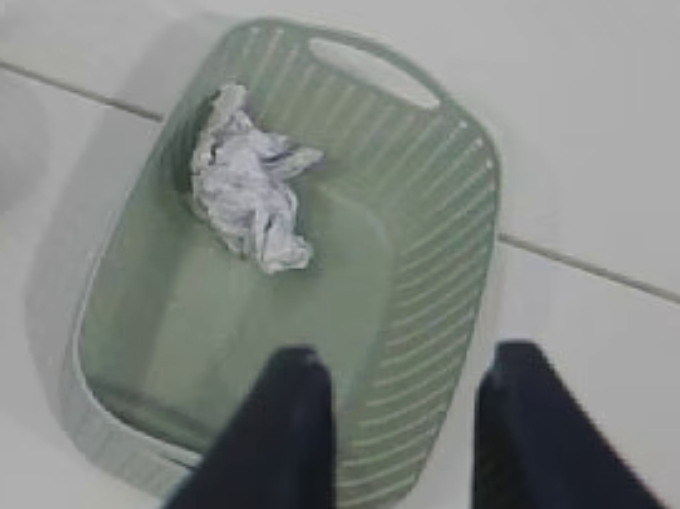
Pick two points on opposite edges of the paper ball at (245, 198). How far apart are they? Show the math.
True span ≈ 5.7 cm
Edge pixels: (215, 235), (292, 142)
Span in the image = √((292 - 215)² + (235 - 142)²) = 121 px
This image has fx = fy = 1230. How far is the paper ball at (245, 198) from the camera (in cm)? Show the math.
Depth = focal length · true span / span in the image = 1230 · 5.7 / 121 = 57.9 cm
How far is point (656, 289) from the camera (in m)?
0.694
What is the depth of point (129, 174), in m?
0.596
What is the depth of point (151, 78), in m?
0.629
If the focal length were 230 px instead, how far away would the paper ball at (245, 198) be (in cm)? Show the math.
Depth = focal length · true span / span in the image = 230 · 5.7 / 121 = 10.8 cm
